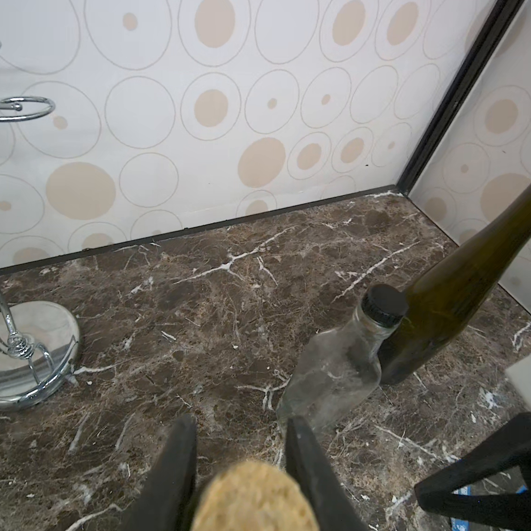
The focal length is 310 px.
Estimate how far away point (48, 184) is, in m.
0.487
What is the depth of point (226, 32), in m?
0.436
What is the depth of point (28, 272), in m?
0.520
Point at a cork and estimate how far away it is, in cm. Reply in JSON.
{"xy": [255, 500], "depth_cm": 6.3}
